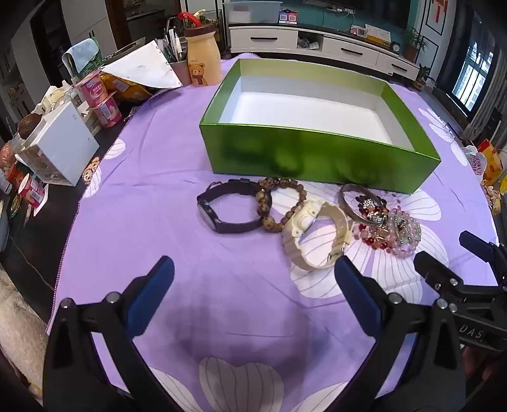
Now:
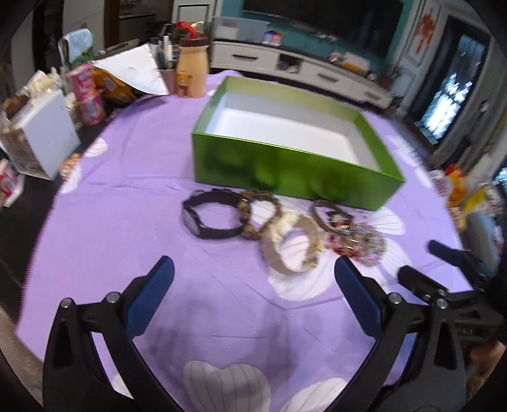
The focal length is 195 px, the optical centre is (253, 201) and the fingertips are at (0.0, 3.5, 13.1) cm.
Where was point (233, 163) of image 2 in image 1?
[252, 151]
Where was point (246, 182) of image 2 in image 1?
[267, 169]
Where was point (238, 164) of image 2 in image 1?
[257, 151]
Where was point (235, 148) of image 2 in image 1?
[252, 135]
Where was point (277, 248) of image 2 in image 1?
[296, 243]
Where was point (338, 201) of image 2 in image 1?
[369, 184]
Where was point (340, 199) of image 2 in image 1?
[371, 182]
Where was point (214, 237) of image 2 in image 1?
[232, 231]
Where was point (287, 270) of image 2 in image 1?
[309, 266]
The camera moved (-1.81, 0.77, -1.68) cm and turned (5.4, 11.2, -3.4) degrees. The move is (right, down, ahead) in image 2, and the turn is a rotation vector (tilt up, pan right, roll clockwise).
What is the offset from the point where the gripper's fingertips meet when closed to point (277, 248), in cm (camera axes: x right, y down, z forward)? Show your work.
In image 1: (296, 243)
Lens distortion: small
With the camera's turn undone = (296, 243) rotated by (-5.4, -11.2, 3.4) degrees = (255, 263)
Shift in x = 255 - 277 = -22 px
Pixels from centre = 255 - 253 = 2 px
Depth = (focal length × move right - pixels from centre × move ahead) / shift = (195 × (-1.81) - 2 × (-1.68)) / (-22) = (-352.95 - (-3.36)) / (-22) = -349.59 / (-22) = 15.9 cm
Right of the camera = (x - centre x) × depth / focal length = (277 - 253) × 15.9 / 195 = 2.0 cm
Down from the camera = (y - centre y) × depth / focal length = (248 - 201) × 15.9 / 195 = 3.8 cm
Offset = (right, down, depth) - fingertips = (2.0, 3.8, 15.9) - (0.0, 3.5, 13.1) = (2.0, 0.3, 2.8) cm
Between the fingers? no
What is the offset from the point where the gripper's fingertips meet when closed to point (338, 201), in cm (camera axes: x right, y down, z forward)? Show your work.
In image 1: (369, 184)
Lens distortion: too large to triangulate
Depth by eye ≈ 25.0 cm
Right of the camera ≈ 11.7 cm
Down from the camera ≈ 0.0 cm
Offset = (right, down, depth) - fingertips = (11.7, 0.0, 25.0) - (0.0, 3.5, 13.1) = (11.7, -3.5, 11.9) cm
Between the fingers? no
